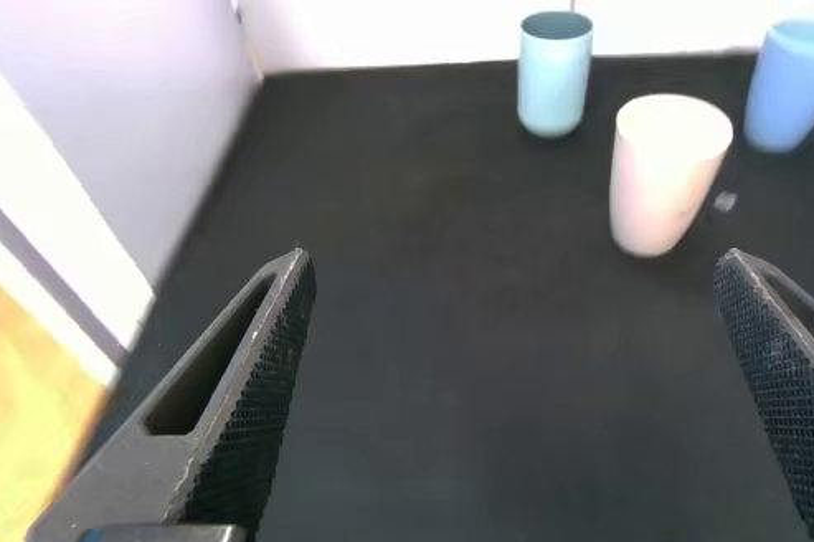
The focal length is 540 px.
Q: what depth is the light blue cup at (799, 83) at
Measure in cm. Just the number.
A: 45.2
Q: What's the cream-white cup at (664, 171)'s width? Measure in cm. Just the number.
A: 7.1
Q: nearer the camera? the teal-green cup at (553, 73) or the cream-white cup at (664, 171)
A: cream-white cup
